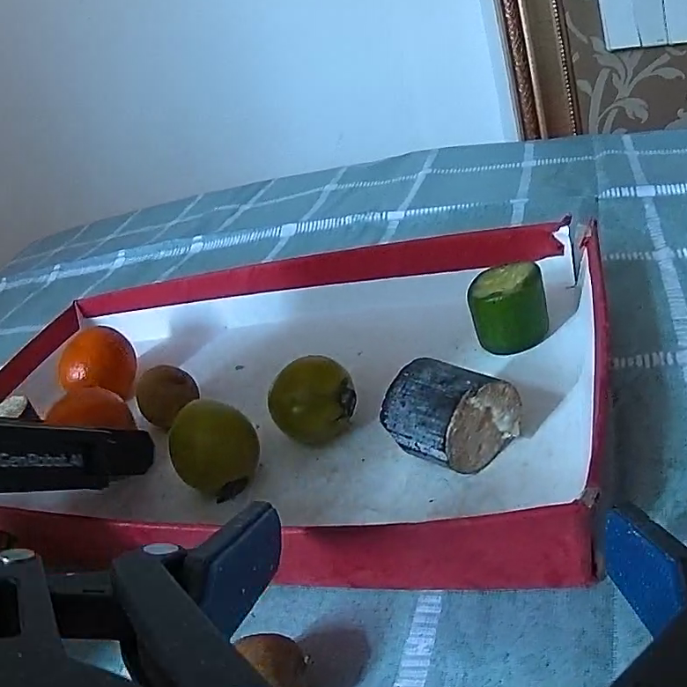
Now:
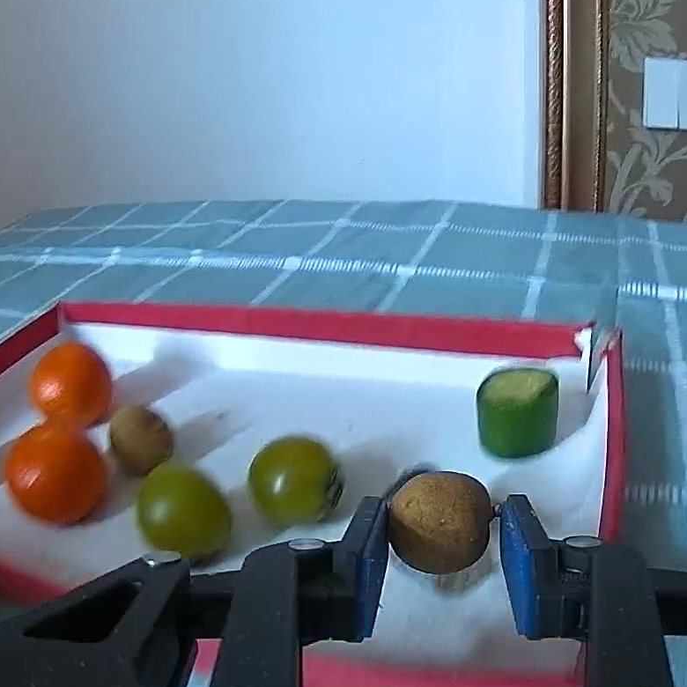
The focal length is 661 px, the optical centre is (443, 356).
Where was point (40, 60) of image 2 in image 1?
[16, 96]
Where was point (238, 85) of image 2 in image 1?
[210, 83]
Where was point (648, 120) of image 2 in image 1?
[611, 43]
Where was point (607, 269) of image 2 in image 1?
[586, 182]
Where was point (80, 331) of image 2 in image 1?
[98, 322]
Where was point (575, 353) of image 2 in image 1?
[557, 249]
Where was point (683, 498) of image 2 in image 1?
[677, 360]
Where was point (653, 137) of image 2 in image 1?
[619, 59]
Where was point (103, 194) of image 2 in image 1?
[100, 211]
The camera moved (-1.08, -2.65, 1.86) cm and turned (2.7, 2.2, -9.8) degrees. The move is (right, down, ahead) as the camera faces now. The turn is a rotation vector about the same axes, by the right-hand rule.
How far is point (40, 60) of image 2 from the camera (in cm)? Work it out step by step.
Match in image 1: (16, 96)
Lens distortion: too large to triangulate
Depth by eye ≈ 76.5 cm
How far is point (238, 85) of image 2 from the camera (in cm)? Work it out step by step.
Match in image 1: (210, 83)
Lens distortion: too large to triangulate
Depth by eye ≈ 80.6 cm
